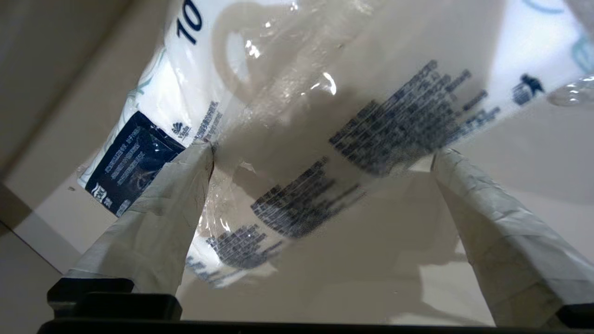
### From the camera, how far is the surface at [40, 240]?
0.276 metres

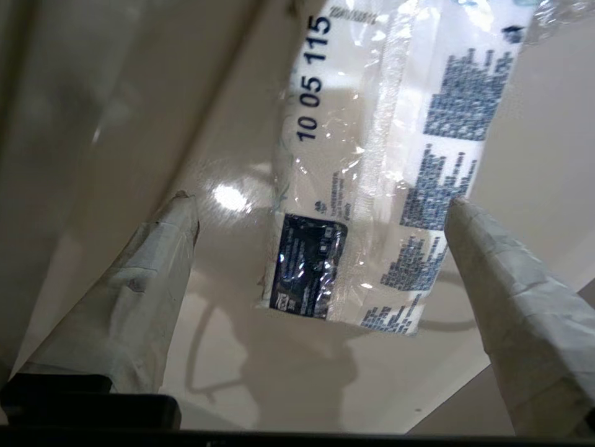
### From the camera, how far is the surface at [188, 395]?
0.352 metres

